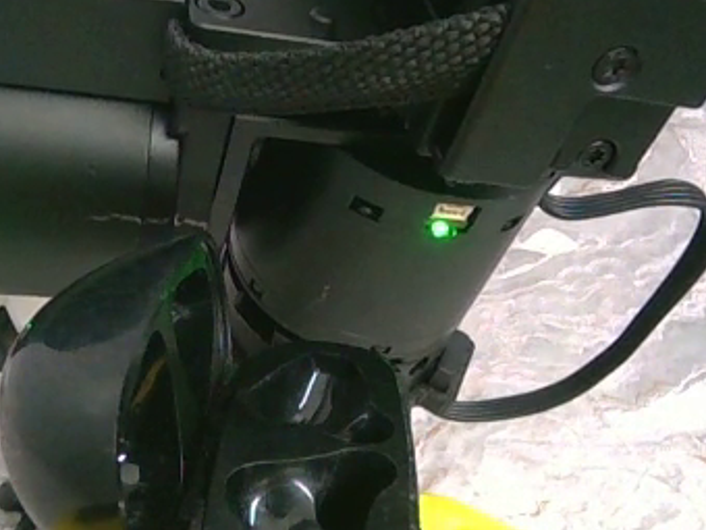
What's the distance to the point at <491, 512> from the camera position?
Roughly 331 millimetres.
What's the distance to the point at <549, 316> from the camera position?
Roughly 418 millimetres.
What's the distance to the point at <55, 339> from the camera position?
Roughly 68 millimetres.
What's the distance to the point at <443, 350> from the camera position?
Roughly 195 millimetres.
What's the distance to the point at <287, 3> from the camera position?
Roughly 124 millimetres.
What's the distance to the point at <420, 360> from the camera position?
Roughly 181 millimetres.
